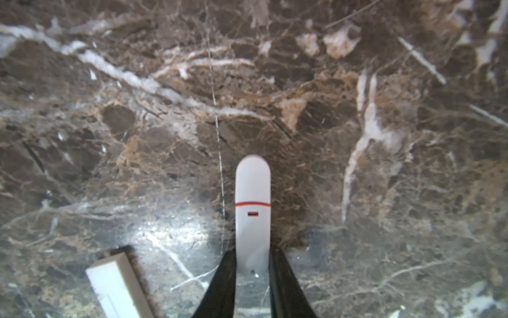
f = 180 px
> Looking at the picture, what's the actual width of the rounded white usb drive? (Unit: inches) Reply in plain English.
The rounded white usb drive is roughly 0.7in across.
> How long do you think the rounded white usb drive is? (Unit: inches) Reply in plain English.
The physical length of the rounded white usb drive comes to roughly 2.3in.
